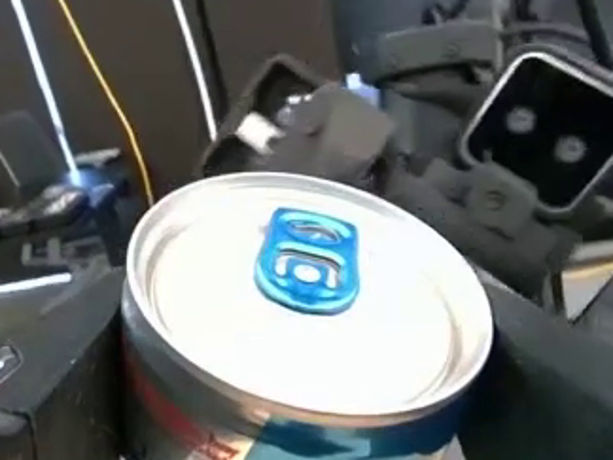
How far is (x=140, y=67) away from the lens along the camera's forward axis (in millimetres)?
2705

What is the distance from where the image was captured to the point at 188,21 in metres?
0.773

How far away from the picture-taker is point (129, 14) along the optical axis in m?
2.620

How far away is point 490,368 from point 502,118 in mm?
148

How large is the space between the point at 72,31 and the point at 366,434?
294.5 centimetres

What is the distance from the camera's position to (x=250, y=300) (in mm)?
93

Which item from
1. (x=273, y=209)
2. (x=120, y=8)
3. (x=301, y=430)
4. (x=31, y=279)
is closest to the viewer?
(x=301, y=430)

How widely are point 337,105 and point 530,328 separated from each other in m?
0.125

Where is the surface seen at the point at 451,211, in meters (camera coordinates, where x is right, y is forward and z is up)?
(0.046, 0.210, 0.007)

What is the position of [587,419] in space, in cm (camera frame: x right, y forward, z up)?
(2.9, 7.2, -2.0)

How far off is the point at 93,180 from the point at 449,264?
2.276 metres

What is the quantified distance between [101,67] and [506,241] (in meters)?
2.813

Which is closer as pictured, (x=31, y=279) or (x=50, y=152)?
(x=50, y=152)

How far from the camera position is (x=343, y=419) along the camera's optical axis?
3.15 inches

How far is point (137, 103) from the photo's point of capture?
277.1cm

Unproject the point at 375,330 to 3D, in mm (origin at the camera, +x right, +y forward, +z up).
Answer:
(10, 93, -15)

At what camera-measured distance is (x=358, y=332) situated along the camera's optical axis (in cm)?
9.2

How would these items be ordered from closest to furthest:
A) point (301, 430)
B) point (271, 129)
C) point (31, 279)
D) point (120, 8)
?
point (301, 430)
point (271, 129)
point (120, 8)
point (31, 279)

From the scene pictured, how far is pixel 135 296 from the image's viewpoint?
0.083m

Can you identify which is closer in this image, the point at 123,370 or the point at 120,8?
the point at 123,370

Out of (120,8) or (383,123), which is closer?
(383,123)

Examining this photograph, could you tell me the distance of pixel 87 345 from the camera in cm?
7.8

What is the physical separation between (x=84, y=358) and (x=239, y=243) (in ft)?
0.109
